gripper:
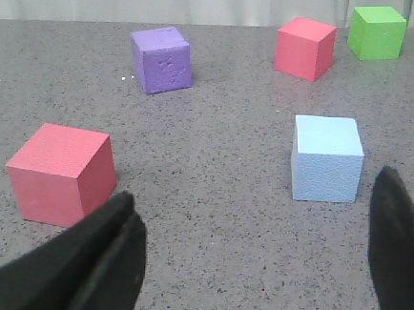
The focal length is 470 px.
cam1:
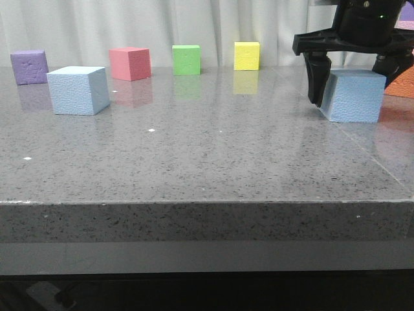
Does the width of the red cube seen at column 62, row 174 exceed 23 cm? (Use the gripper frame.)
Nope
